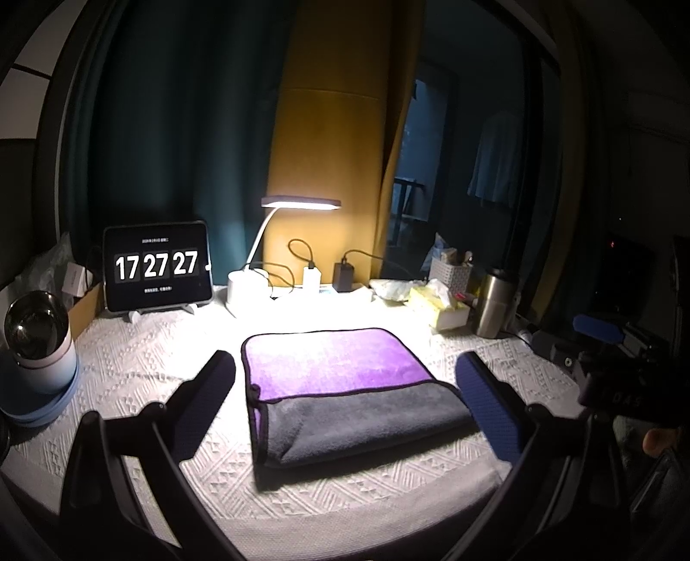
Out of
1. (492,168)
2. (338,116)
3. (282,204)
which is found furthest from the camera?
(492,168)

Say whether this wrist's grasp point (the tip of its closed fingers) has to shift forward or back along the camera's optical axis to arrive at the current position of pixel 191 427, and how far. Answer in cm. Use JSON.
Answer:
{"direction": "back", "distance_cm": 6.3}

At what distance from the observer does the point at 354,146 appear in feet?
1.744

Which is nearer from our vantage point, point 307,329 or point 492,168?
point 307,329

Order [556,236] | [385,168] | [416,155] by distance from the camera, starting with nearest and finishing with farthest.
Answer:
[385,168], [556,236], [416,155]

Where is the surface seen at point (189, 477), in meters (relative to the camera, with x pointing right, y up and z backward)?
(-0.161, -0.209, -0.184)

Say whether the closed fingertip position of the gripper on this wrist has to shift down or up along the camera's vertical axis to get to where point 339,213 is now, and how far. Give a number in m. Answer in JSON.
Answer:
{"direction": "up", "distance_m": 0.188}

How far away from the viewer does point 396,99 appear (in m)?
0.499

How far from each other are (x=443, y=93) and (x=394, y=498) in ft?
8.481

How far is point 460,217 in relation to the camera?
205.5 cm

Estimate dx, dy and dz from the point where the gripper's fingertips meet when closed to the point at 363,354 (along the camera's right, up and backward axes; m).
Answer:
(0.037, -0.100, -0.330)

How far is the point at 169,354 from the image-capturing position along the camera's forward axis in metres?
0.356

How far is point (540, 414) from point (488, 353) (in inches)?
20.05

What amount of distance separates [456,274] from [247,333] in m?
0.556

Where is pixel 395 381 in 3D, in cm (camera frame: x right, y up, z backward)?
(8.5, -16.4, -39.6)

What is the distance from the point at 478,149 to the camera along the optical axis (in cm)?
174.5

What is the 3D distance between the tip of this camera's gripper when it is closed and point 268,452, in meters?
0.188

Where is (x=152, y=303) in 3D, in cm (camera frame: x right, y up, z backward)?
(-38.9, -5.0, -43.8)

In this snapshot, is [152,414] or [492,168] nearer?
[152,414]

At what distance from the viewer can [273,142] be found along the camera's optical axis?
511mm

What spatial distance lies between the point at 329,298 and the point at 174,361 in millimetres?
374

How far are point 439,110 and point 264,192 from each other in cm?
231.1

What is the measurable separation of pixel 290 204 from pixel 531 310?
1238 millimetres

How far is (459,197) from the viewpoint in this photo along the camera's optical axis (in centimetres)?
203.9

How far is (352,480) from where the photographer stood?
0.230 meters

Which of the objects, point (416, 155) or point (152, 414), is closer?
point (152, 414)

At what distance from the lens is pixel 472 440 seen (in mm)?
286
